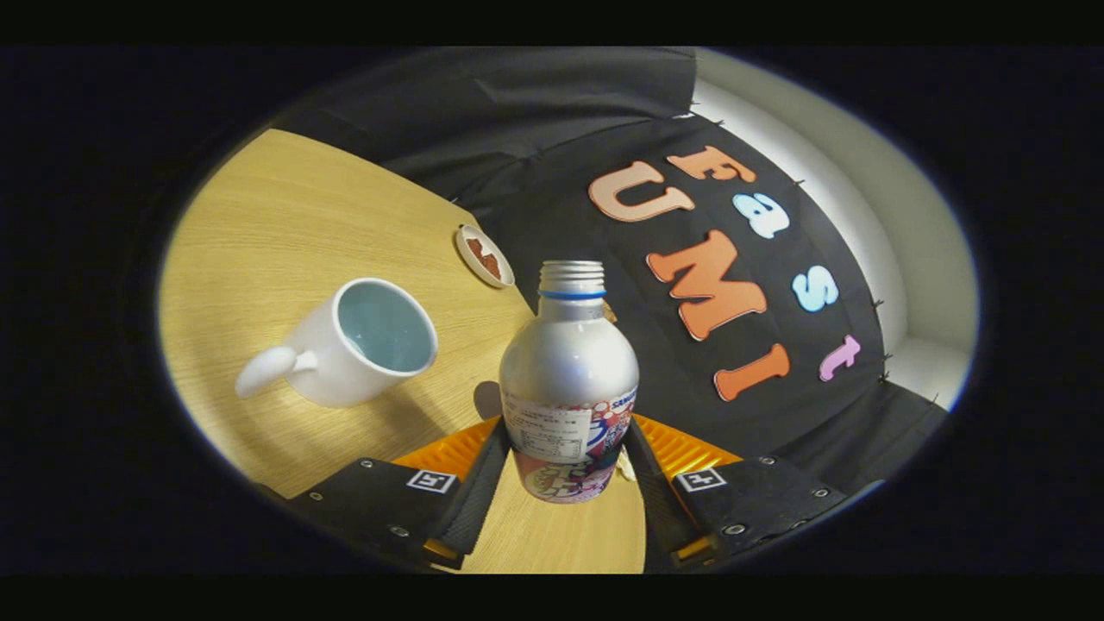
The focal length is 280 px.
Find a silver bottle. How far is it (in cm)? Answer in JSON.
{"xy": [569, 379], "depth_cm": 10.6}
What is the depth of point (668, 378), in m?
0.64
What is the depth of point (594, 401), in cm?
10.7
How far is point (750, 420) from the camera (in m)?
0.57
